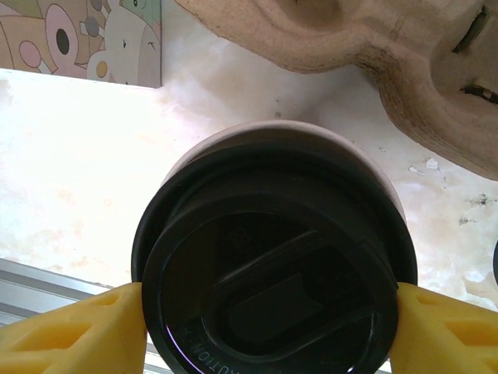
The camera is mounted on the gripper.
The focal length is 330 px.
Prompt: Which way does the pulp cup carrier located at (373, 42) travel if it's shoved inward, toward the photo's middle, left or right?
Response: left

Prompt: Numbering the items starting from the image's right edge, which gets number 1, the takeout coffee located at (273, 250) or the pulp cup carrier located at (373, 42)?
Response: the pulp cup carrier

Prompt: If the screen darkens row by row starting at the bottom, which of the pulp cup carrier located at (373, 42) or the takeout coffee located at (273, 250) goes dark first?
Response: the takeout coffee

